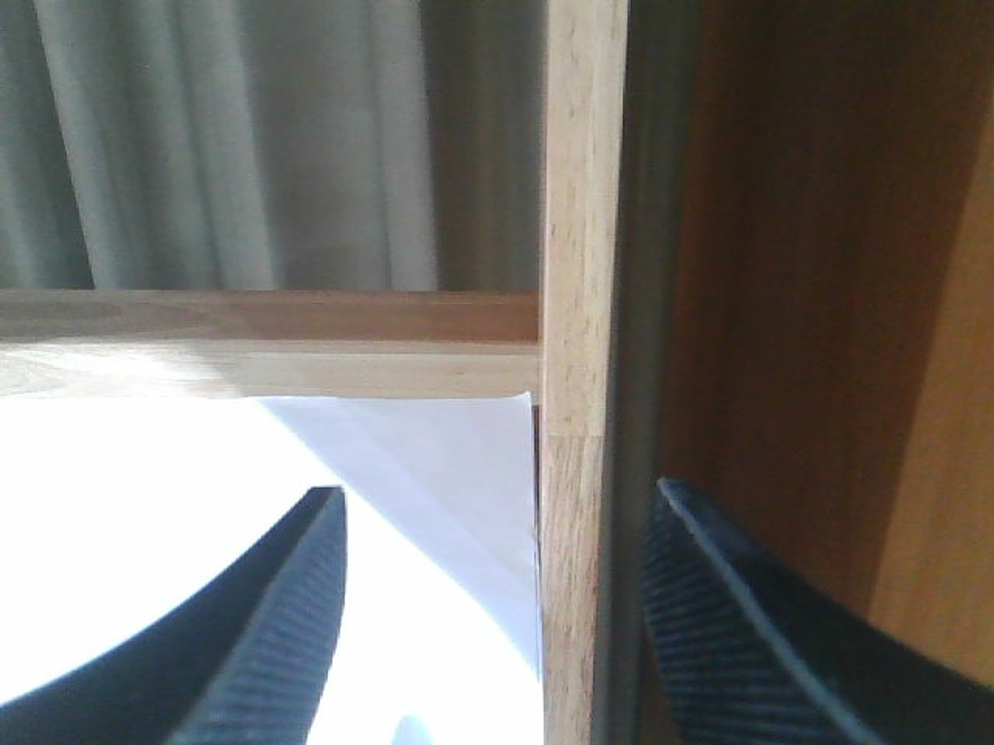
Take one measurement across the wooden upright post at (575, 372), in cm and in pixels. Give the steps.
True size ≈ 1.7 cm
Edges: (540, 371), (608, 373)
Apparent size = √((608 - 540)² + (373 - 371)²) = 68 px
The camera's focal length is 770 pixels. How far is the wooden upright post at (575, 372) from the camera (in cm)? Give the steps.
Distance from the camera = focal length × true size / apparent size = 770 × 1.7 / 68 = 19.2 cm
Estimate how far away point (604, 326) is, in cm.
18.1
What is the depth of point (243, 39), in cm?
54.7
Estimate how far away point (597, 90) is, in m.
0.159
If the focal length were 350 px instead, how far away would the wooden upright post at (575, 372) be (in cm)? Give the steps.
Distance from the camera = focal length × true size / apparent size = 350 × 1.7 / 68 = 8.8 cm
